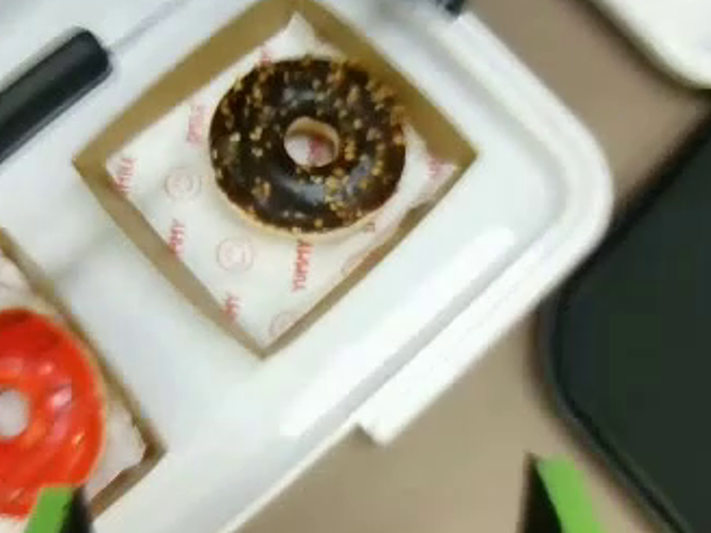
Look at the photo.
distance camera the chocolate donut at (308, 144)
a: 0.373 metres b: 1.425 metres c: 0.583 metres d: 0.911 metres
a
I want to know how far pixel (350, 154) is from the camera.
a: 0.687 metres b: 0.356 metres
b
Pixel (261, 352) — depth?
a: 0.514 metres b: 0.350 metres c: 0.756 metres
b
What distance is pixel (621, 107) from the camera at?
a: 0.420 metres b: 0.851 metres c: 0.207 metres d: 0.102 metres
a
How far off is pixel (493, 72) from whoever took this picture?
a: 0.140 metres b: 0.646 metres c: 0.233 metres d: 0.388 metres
d
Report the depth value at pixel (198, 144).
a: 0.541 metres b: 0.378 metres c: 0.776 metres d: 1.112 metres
b
